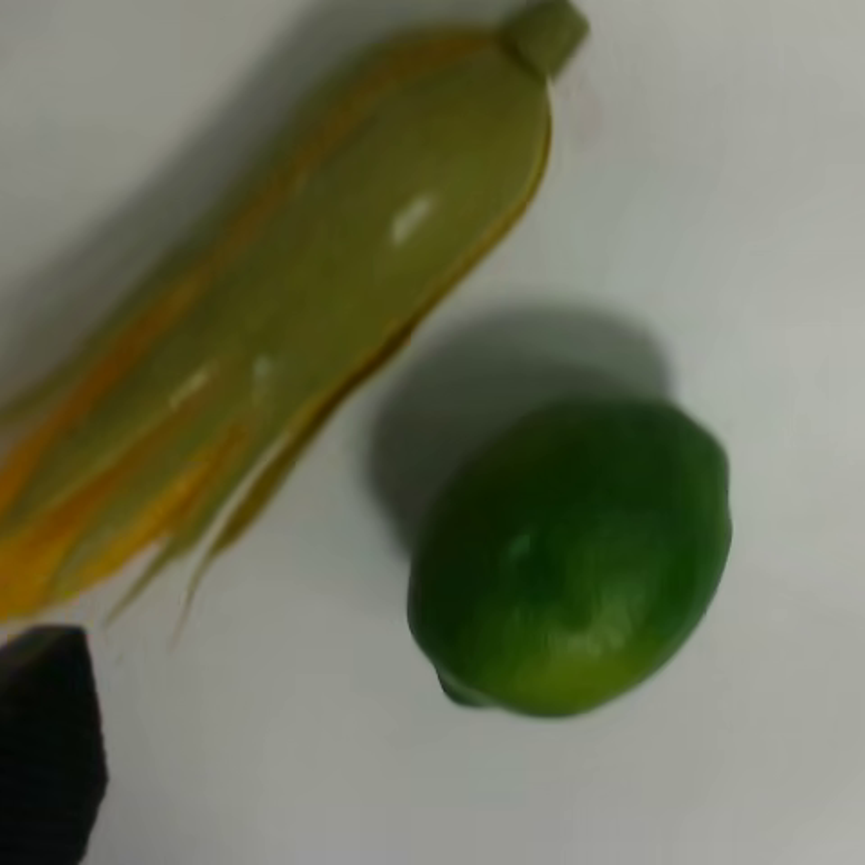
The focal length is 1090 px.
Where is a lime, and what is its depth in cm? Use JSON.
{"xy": [572, 557], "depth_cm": 22.4}
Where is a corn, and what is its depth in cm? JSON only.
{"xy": [276, 345], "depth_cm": 22.1}
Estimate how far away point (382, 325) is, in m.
0.224
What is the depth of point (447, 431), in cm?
27.4
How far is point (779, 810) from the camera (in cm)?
32.6
